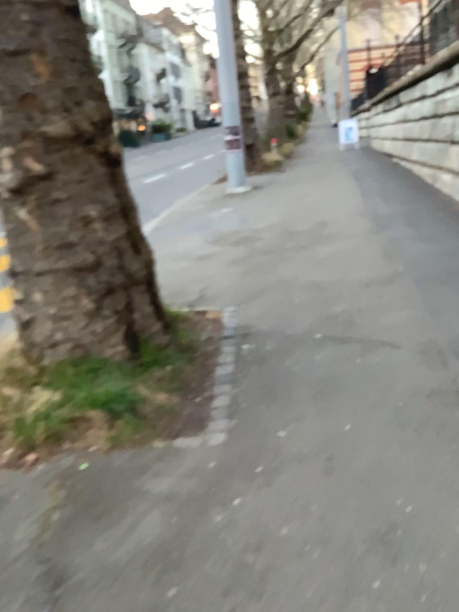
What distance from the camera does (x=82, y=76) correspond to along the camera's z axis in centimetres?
381

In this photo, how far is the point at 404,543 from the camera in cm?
233

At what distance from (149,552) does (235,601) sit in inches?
17.5

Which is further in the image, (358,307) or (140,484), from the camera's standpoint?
(358,307)

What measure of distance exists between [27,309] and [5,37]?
1513 mm

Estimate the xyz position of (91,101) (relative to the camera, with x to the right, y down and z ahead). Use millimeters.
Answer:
(-811, -1204, 3861)

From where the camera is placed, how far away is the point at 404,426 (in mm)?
3145

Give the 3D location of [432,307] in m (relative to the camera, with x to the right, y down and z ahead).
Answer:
(1.46, 0.01, 4.75)

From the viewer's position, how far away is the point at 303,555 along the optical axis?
234 centimetres

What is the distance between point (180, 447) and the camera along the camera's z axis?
3252 millimetres

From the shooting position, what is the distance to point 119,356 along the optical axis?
403cm

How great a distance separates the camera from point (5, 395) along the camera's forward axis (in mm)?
3727

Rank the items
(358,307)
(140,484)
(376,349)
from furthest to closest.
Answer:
(358,307) → (376,349) → (140,484)

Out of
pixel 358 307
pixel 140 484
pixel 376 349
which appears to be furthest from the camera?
pixel 358 307

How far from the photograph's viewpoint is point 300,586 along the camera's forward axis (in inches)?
86.4

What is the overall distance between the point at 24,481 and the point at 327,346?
2052 mm

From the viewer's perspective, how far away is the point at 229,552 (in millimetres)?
2416

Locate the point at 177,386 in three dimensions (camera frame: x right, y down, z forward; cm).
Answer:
(-31, 48, 396)

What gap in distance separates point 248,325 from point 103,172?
156cm

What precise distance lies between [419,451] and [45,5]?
119 inches

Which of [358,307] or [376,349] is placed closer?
[376,349]

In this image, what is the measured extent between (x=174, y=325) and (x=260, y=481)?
220 centimetres
